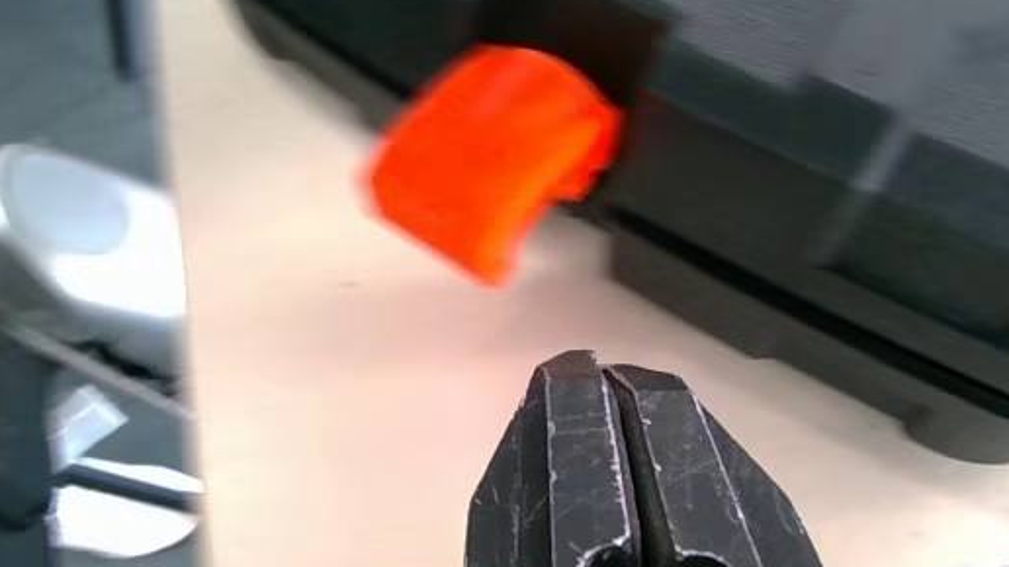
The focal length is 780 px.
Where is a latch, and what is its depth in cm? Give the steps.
Position in the image: (495, 155)
Edge pixels: (414, 241), (572, 64)
Span in the image = √((572 − 414)² + (241 − 64)²) = 237 px
Real span ≈ 3.9 cm
Distance from the camera = focal length × real span ÷ span in the image = 780 × 3.9 ÷ 237 = 12.8 cm
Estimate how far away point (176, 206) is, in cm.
19.7
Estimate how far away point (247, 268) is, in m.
0.189
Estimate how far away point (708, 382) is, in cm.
17.5
